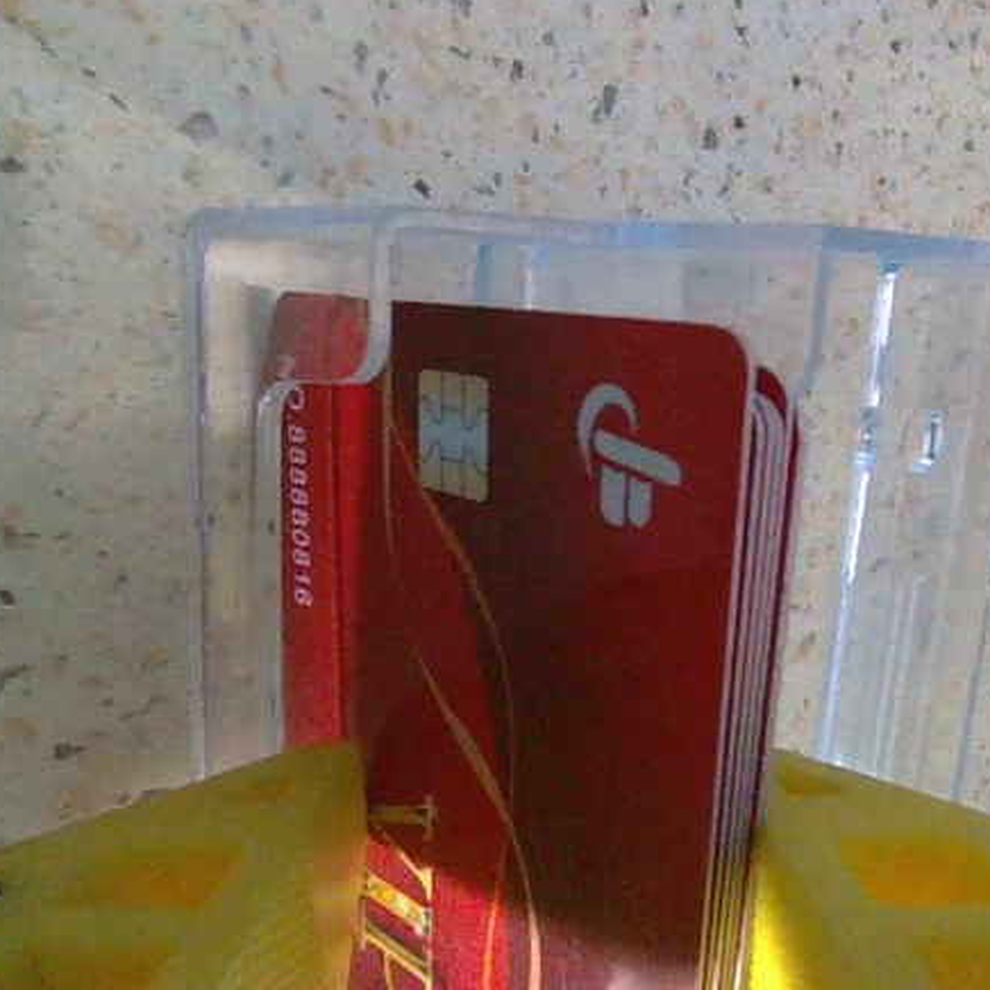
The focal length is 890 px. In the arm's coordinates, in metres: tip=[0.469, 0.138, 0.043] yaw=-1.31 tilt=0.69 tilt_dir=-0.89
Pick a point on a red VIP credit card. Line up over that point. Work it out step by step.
Red VIP credit card: at (530, 616)
Spot straight below the gripper: (399, 688)
Gap right in the image: about -0.010 m (as if seen from straight overhead; perspective puts the point's pixel right of the landing spot)
Gap up in the image: about 0.025 m
Image right, in the arm's axes = (cos(yaw), sin(yaw)) = (cos(-1.31), sin(-1.31)) = (0.258, -0.966)
Image up, in the arm's axes = (-sin(yaw), cos(yaw)) = (0.966, 0.258)
Move = gap right * image right + gap up * image up = -0.010 * (0.258, -0.966) + 0.025 * (0.966, 0.258) = (0.022, 0.016) m
New position = tip + move = (0.469, 0.138) + (0.022, 0.016) = (0.491, 0.154) m
Distance to move = sqrt(0.022^2 + 0.016^2) = 0.027 m
Lined up before moving (within 0.02 m)? 0.027 >= 0.02, so no
